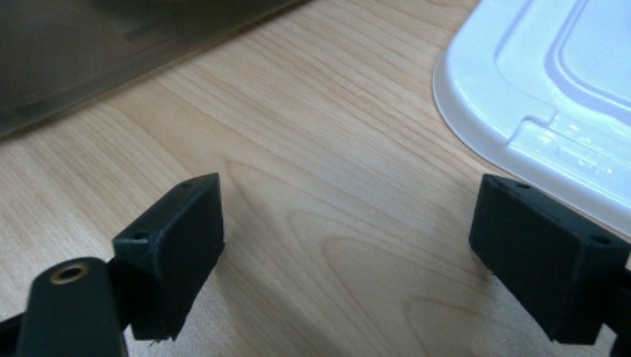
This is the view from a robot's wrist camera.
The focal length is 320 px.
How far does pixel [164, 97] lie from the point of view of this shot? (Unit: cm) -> 13.5cm
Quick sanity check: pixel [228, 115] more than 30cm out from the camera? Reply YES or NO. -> NO
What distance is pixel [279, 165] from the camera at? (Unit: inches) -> 4.6in
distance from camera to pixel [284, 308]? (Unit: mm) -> 94mm
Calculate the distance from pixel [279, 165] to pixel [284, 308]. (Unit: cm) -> 4.8cm
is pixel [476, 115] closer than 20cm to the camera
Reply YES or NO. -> YES
